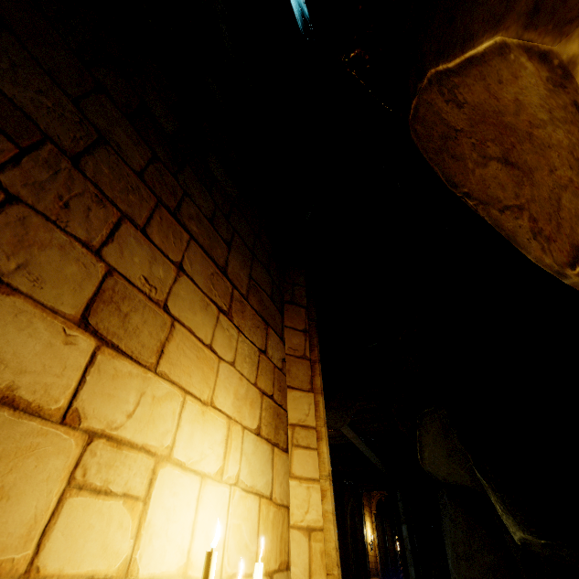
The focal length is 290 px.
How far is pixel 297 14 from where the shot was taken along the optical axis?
119 inches

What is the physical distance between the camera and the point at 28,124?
124 centimetres

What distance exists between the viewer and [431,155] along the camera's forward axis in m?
2.37

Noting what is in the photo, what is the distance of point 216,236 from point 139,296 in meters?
1.05

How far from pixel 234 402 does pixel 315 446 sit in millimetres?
987

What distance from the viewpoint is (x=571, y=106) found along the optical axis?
1.05m

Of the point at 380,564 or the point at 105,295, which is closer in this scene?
the point at 105,295

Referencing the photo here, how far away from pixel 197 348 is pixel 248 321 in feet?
2.42

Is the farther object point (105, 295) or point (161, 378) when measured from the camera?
point (161, 378)

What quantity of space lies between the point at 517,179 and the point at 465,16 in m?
0.95

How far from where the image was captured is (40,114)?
4.28ft

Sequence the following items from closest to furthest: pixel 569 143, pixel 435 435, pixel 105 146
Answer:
1. pixel 569 143
2. pixel 105 146
3. pixel 435 435

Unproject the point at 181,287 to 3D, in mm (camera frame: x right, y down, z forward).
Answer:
(-666, -9, 1799)

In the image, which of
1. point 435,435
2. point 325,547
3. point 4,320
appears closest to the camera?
point 4,320

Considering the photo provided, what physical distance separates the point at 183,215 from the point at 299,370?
1779 mm

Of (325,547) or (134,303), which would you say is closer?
(134,303)

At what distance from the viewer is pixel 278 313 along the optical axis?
10.3 ft

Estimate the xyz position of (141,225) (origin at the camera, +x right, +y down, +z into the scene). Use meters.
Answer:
(-0.84, -0.36, 1.66)

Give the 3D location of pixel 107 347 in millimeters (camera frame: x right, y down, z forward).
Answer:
(-774, 246, 1241)

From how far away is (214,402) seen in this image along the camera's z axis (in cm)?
175

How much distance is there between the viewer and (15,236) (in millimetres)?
1053

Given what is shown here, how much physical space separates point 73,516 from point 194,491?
58 cm

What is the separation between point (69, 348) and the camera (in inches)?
43.3
